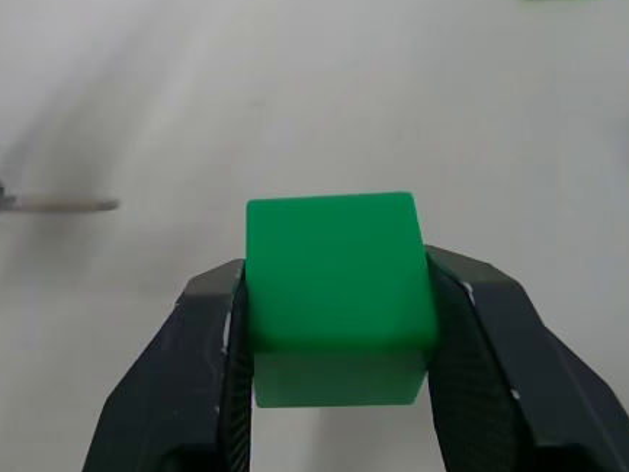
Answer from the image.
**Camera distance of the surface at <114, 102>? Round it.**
25 cm

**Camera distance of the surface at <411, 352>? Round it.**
8 cm

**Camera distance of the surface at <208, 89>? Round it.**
25 cm

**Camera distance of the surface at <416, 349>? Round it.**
8 cm

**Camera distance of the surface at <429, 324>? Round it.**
8 cm

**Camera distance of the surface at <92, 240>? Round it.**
21 cm

